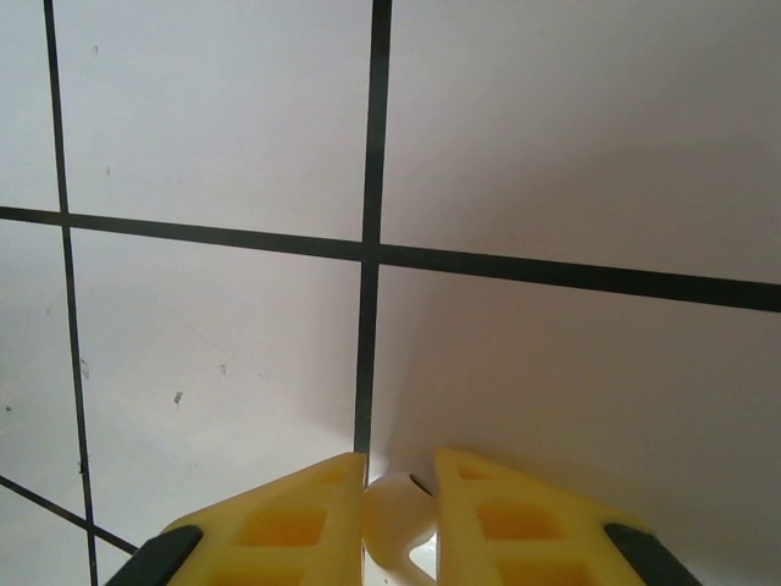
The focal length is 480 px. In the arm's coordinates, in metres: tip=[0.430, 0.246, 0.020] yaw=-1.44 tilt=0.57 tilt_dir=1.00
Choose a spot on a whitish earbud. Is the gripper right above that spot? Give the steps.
Whitish earbud: pixel (397, 517)
Spot straight below the gripper: (400, 476)
Offset right in the image ~ 0.001 m
Offset up in the image ~ -0.007 m
Image right, in the arm's axes = (cos(yaw), sin(yaw)) = (cos(-1.44), sin(-1.44)) = (0.130, -0.991)
Image up, in the arm's axes = (-sin(yaw), cos(yaw)) = (0.991, 0.130)
Move = offset right * image right + offset up * image up = 0.001 * (0.130, -0.991) + (-0.007) * (0.991, 0.130) = (-0.007, -0.002) m
New position = tip + move = (0.430, 0.246) + (-0.007, -0.002) = (0.423, 0.244) m
Length of the move = sqrt((-0.007)**2 + (-0.002)**2) = 0.007 m
Lined up (within 0.02 m)? 0.007 < 0.02, so yes
